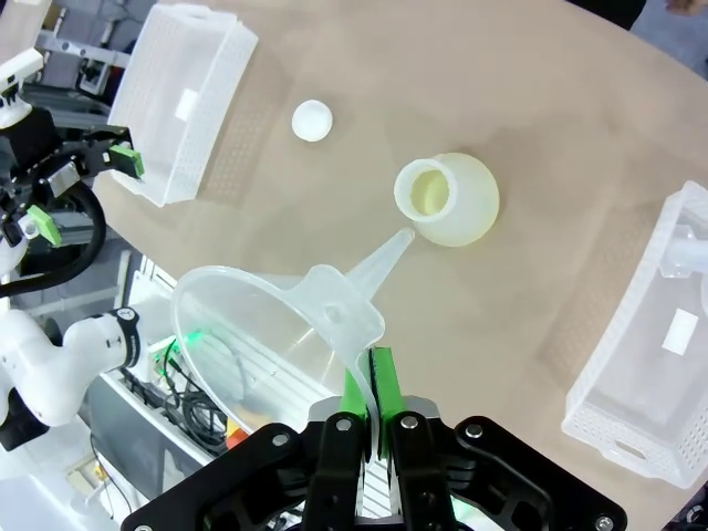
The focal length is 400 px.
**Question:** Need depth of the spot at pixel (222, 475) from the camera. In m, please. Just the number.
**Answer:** 0.084

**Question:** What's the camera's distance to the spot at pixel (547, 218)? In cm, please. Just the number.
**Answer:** 41.0

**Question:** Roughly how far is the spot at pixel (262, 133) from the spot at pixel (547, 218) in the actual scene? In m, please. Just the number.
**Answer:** 0.385

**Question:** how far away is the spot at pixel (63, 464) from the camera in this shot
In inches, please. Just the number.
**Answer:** 75.7

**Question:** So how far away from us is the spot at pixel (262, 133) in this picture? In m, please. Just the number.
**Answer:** 0.525

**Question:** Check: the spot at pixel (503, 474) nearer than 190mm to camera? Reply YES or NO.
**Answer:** YES

